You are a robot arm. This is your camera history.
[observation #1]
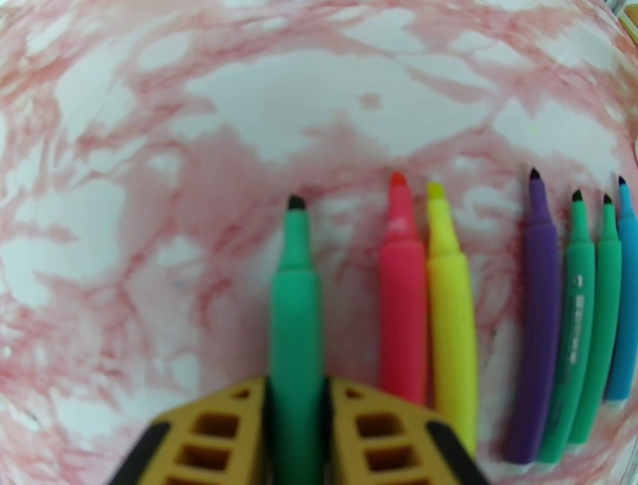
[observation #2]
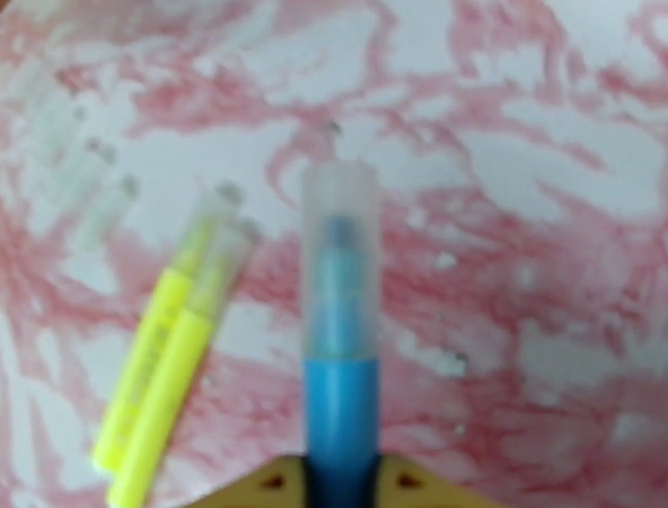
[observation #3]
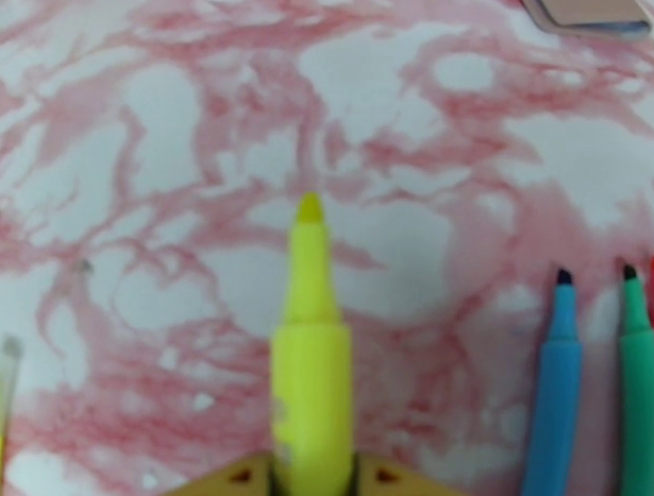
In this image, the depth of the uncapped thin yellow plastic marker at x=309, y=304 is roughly 3 inches.
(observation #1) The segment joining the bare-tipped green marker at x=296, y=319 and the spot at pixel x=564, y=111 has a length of 7 inches.
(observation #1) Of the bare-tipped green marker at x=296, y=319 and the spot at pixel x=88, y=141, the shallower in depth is the bare-tipped green marker at x=296, y=319.
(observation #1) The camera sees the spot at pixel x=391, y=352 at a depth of 4 inches.
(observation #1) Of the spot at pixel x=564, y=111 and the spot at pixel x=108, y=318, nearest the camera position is the spot at pixel x=108, y=318.
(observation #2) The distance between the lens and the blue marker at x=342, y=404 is 3 inches.
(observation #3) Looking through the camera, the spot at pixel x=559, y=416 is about 5 inches away.
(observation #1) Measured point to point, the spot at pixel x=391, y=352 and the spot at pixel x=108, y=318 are 4 inches apart.
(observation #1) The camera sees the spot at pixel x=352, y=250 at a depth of 4 inches.
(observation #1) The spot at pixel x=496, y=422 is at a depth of 4 inches.
